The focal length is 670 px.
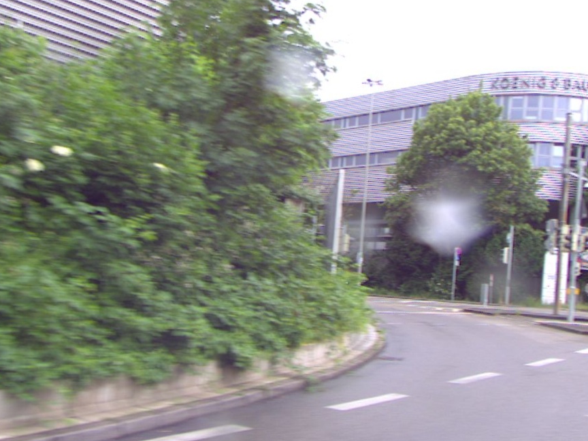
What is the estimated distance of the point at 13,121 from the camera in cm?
766

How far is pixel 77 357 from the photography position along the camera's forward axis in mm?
6129

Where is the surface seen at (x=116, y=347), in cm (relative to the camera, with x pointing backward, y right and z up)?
(-690, -189, -129)

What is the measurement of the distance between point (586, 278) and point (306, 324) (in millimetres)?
44941

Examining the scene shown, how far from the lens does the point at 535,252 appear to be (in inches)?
1918

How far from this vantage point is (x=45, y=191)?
7.92m

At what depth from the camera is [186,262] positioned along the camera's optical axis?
8.81 metres

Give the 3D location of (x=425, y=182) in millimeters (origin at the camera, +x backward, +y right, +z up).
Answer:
(-50572, 9465, 2625)

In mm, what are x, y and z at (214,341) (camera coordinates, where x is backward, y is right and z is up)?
(-7852, -966, -1388)

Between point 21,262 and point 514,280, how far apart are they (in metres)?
46.7

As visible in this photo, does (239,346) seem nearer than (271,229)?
Yes

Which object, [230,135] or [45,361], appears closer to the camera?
[45,361]

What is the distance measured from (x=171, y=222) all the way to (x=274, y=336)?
6.94 ft

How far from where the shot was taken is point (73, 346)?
6.11 m

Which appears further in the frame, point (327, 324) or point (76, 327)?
point (327, 324)

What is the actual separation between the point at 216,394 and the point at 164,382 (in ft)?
1.92

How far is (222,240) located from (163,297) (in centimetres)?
296

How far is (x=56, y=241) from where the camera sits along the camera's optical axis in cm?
728

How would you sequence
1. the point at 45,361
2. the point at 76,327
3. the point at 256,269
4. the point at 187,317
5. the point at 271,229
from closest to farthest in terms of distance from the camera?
the point at 45,361 < the point at 76,327 < the point at 187,317 < the point at 256,269 < the point at 271,229

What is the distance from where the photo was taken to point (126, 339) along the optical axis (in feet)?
23.1

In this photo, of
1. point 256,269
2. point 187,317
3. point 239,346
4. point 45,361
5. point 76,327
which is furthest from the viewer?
point 256,269

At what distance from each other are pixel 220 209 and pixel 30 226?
14.4 feet

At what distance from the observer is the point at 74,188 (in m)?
8.57
